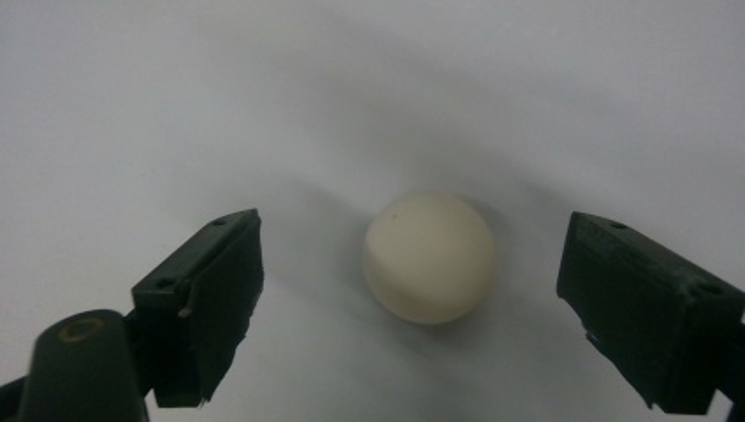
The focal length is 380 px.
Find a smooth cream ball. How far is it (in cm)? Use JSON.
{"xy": [431, 250], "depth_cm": 9.9}
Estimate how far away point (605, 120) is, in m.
0.141
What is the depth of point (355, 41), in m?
0.153
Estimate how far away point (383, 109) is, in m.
0.147
